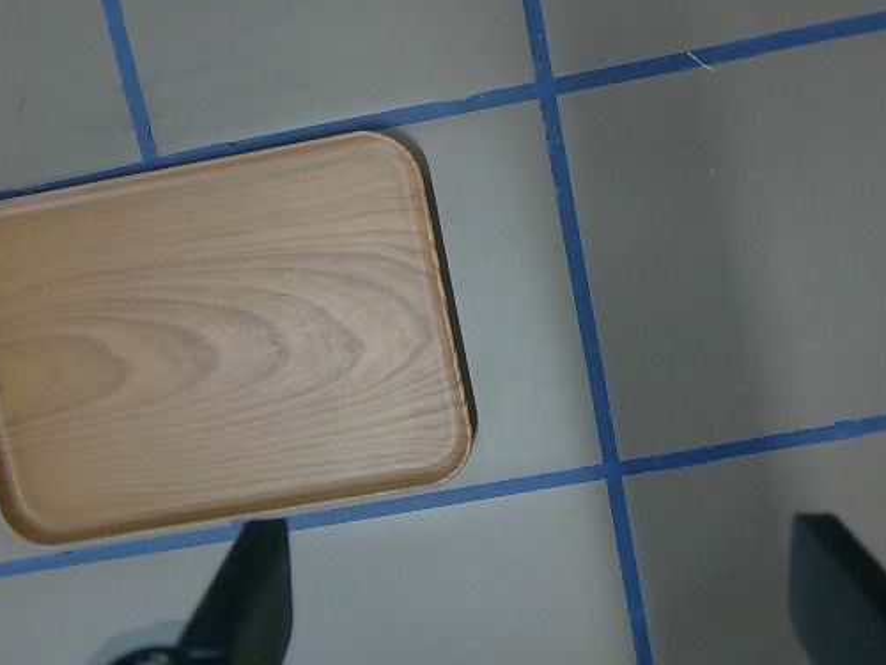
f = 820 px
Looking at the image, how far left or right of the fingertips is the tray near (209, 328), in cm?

left by 17.8 cm

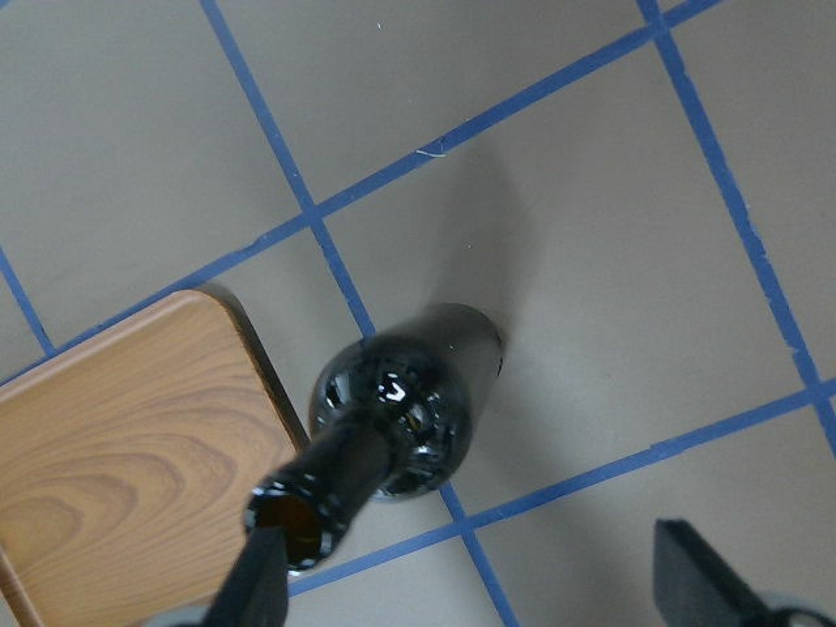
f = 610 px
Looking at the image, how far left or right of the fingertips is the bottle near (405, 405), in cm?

left by 1.8 cm

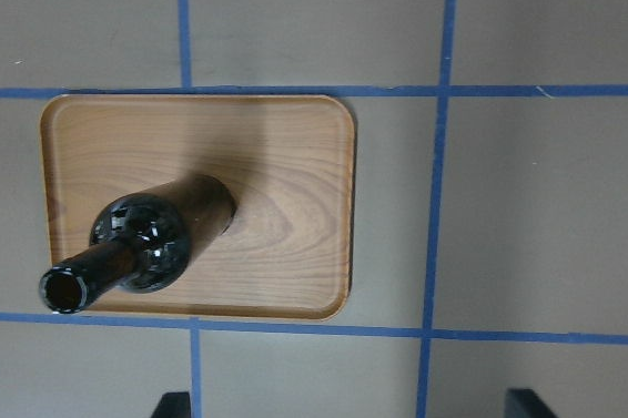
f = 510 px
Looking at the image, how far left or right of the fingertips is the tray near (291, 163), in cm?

left by 2.8 cm

